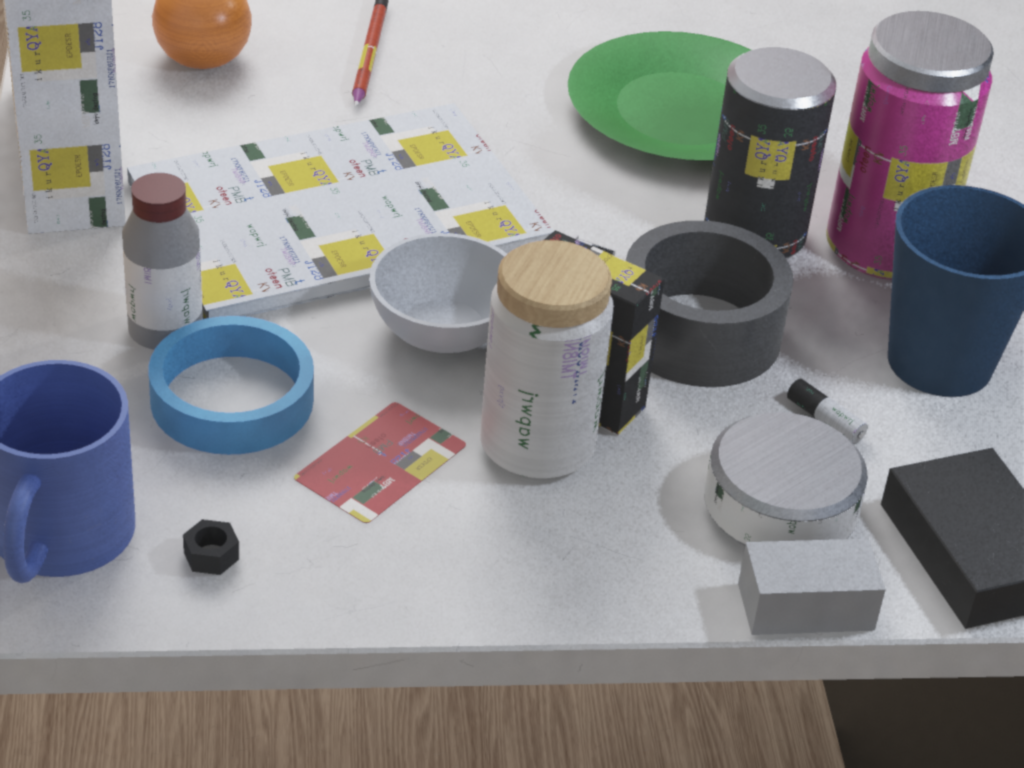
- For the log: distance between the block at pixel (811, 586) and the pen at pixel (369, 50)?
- From the block at pixel (811, 586) to the pen at pixel (369, 50) it is 0.58m.
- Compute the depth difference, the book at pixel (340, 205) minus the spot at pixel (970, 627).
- The additional distance from the camera to the book at pixel (340, 205), beyond the spot at pixel (970, 627), is 0.23m.
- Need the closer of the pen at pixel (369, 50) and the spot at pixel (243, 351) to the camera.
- Of the pen at pixel (369, 50) and the spot at pixel (243, 351), the camera is closer to the spot at pixel (243, 351).
